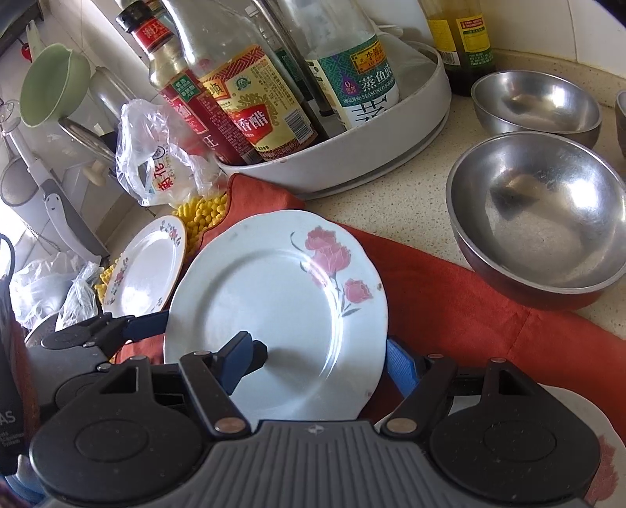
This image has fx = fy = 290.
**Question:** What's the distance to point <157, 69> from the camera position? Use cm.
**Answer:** about 19.1 cm

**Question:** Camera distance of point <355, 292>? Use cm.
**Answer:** about 15.0 cm

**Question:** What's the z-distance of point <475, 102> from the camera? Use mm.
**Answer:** about 169 mm

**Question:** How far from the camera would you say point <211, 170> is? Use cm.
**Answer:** about 25.5 cm

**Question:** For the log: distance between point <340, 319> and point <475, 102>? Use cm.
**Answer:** about 18.8 cm

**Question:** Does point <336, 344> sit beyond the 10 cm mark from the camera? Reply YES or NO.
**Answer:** YES

